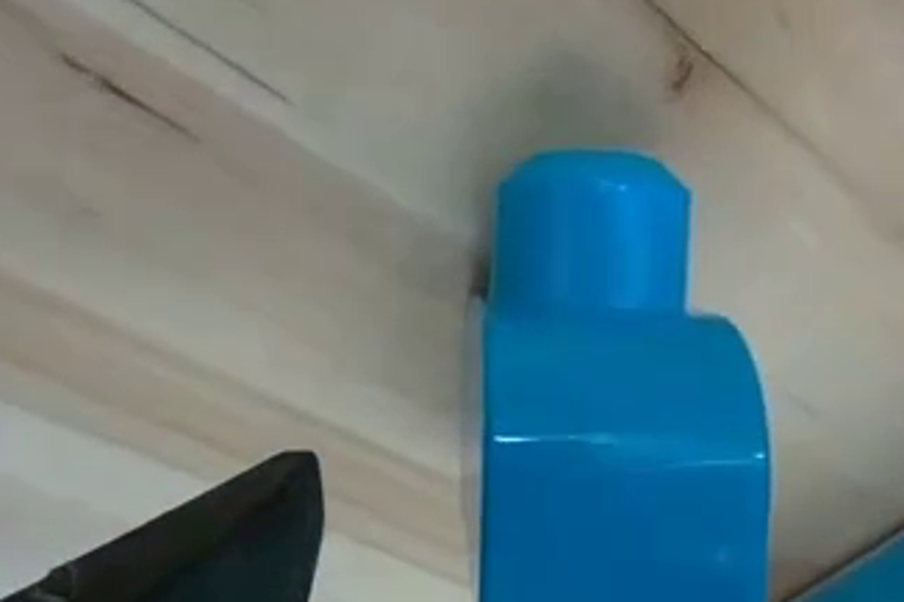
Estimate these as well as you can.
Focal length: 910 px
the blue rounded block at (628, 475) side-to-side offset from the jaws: left: 0.4 cm
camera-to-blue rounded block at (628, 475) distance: 10.1 cm
